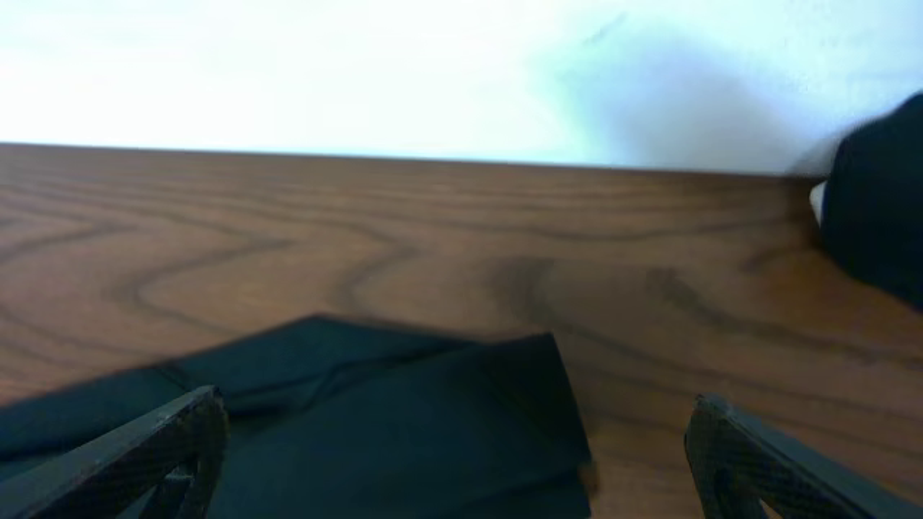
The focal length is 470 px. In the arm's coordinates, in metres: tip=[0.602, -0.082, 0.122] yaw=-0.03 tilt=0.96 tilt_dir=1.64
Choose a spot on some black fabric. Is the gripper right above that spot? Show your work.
Black fabric: at (395, 424)
Going straight down, the gripper lands at: (497, 483)
Error right in the picture ≈ -0.046 m
Error up in the picture ≈ 0.026 m
Picture right, in the arm's axes = (cos(yaw), sin(yaw)) = (cos(-0.03), sin(-0.03)) = (1.000, -0.030)
Picture up, in the arm's axes = (-sin(yaw), cos(yaw)) = (0.030, 1.000)
Move = error right × picture right + error up × picture up = -0.046 × (1.000, -0.030) + 0.026 × (0.030, 1.000) = (-0.045, 0.027) m
New position = tip + move = (0.602, -0.082) + (-0.045, 0.027) = (0.557, -0.055) m
Distance to move = √((-0.045)² + 0.027²) = 0.052 m
Lined up (within 0.02 m)? 0.052 ≥ 0.02, so no
